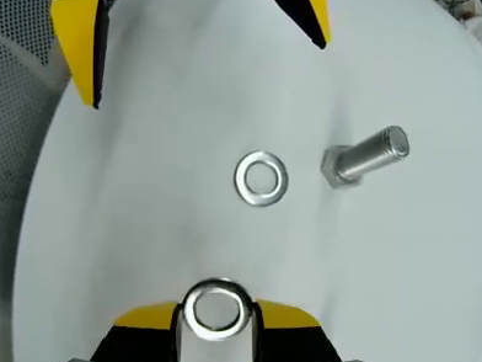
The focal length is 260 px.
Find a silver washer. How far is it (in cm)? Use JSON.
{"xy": [258, 158], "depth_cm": 16.9}
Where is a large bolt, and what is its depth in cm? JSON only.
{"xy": [346, 164], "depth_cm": 14.9}
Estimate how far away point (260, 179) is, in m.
0.167
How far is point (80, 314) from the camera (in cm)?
14.9
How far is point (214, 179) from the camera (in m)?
0.166
